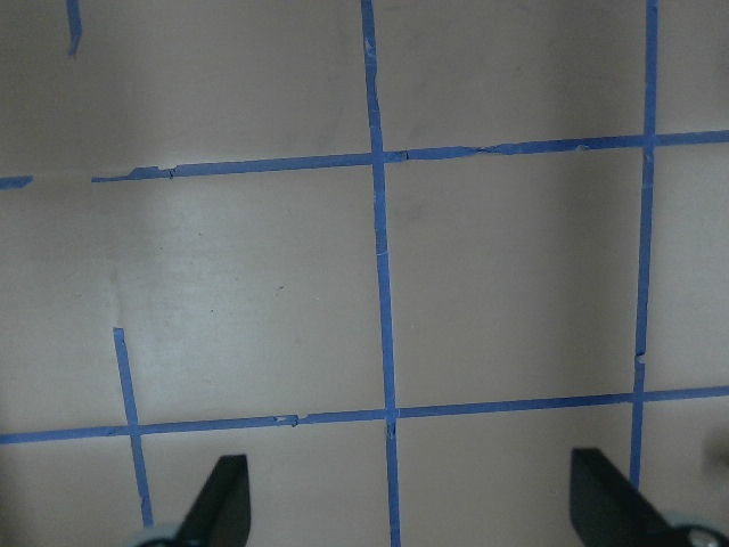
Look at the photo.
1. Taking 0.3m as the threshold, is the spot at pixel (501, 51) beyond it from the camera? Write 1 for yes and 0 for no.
1
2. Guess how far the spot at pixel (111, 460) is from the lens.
0.513m
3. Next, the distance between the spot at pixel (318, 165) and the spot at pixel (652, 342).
0.350m
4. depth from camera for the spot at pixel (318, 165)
0.462m
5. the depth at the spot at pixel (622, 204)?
0.471m
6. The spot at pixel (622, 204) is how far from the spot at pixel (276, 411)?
0.371m
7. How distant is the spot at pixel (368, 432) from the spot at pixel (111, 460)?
0.252m
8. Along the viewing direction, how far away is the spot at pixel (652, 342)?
0.497m
